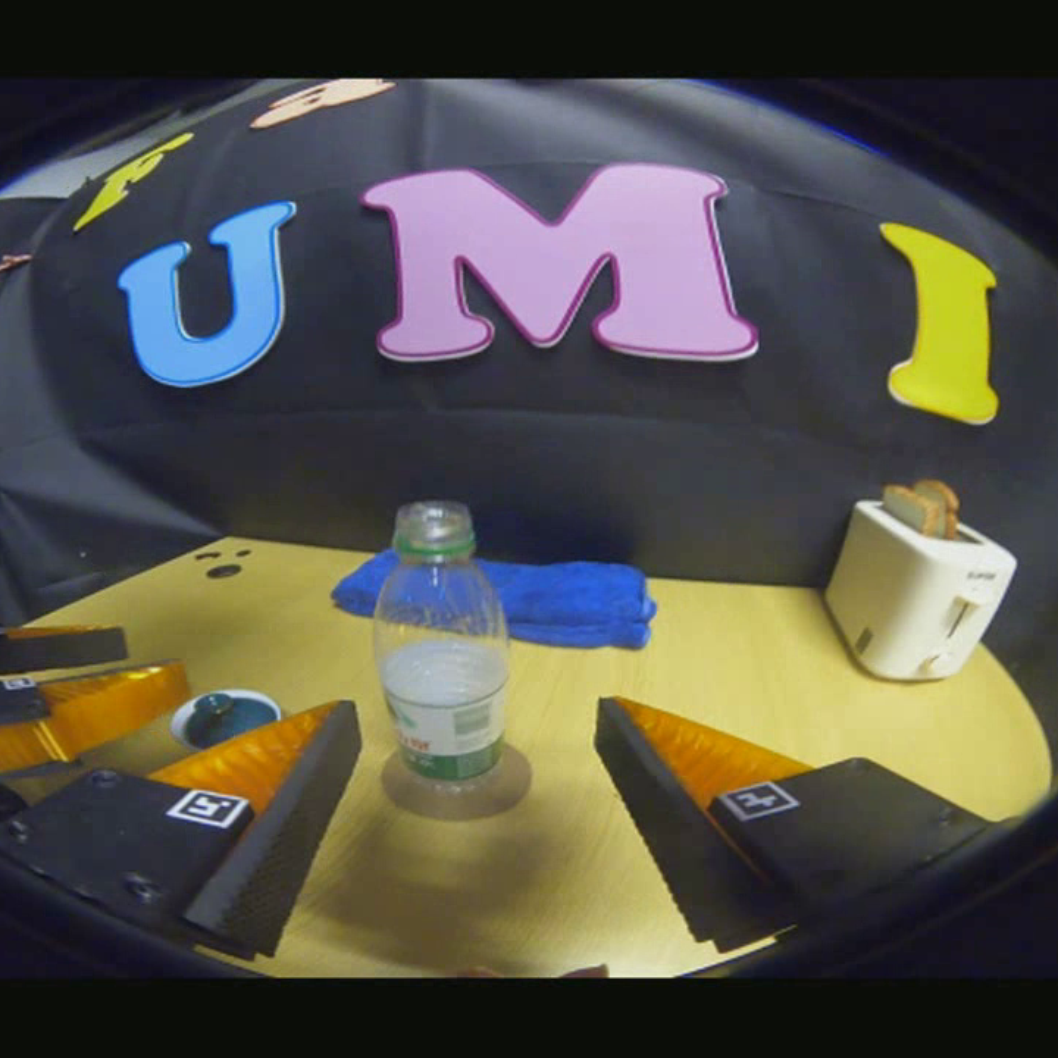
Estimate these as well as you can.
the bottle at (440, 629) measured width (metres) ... 0.059
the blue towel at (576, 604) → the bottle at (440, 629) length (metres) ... 0.302
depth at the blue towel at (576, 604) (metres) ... 0.458
